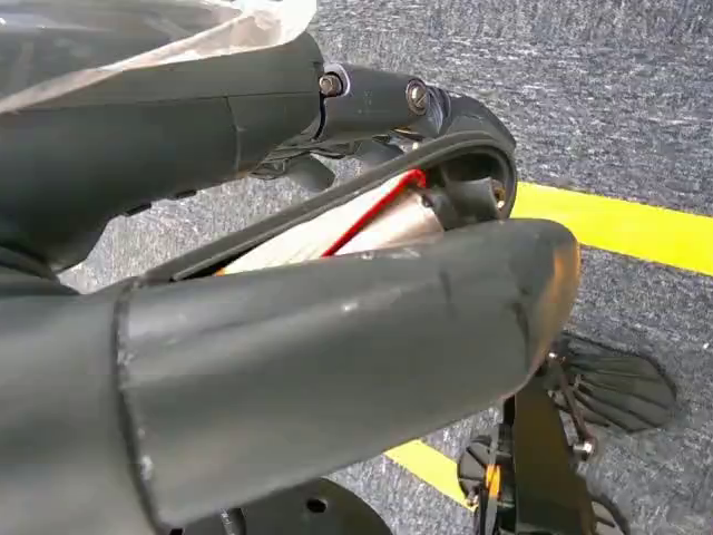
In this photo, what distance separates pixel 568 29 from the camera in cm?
56.1

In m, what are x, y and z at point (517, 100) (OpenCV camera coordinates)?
(0.205, -0.212, 0.607)

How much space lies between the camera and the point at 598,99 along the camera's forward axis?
1.782 feet

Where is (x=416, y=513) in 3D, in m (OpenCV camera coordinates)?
(0.103, 0.424, 0.823)

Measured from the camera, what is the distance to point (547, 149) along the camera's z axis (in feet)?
1.918

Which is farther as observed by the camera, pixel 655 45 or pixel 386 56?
pixel 386 56

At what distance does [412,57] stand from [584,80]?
25.2 cm

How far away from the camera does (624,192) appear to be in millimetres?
531

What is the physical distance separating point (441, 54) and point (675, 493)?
61.8cm

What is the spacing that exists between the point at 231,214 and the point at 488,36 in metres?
0.629

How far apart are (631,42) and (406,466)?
0.704 meters

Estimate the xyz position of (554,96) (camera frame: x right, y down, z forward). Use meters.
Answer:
(0.240, -0.208, 0.576)

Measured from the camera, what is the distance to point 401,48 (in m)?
0.713

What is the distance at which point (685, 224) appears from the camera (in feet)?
1.624

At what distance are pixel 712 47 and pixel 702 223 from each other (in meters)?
0.178

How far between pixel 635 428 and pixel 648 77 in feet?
1.279

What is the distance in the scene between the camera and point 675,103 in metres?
0.495

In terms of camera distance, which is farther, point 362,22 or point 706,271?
point 362,22

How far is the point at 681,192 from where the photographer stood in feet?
1.628

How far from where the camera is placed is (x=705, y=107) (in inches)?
18.82
